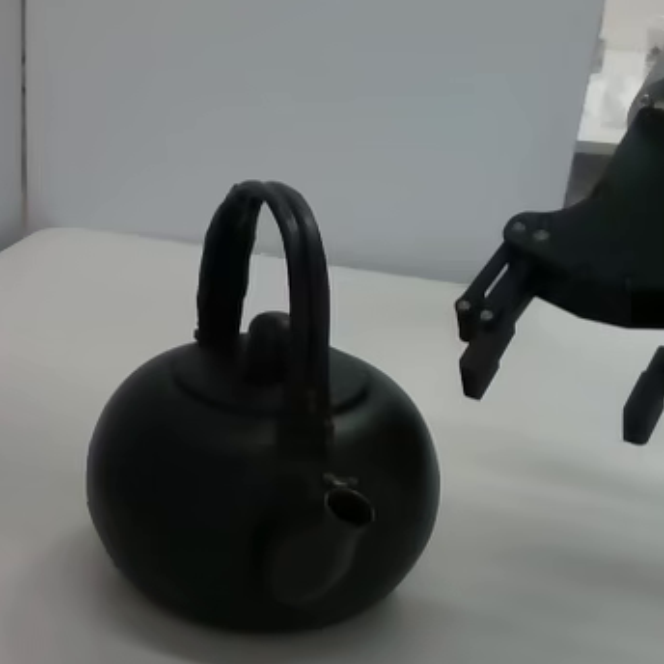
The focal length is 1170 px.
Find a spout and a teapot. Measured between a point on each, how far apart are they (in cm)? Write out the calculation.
Spout: at (313, 553), depth ≈ 36.6 cm
Teapot: at (265, 471), depth ≈ 39.7 cm
Gap across the image ≈ 2.7 cm
Depth gap = 39.7 - 36.6 = 3.1 cm
Total distance = sqrt(gap across the image^2 + depth gap^2) = sqrt(2.7^2 + 3.1^2) = 4.1 cm
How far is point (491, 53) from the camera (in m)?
0.792
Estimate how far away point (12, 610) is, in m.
0.441
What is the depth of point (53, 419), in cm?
59.6
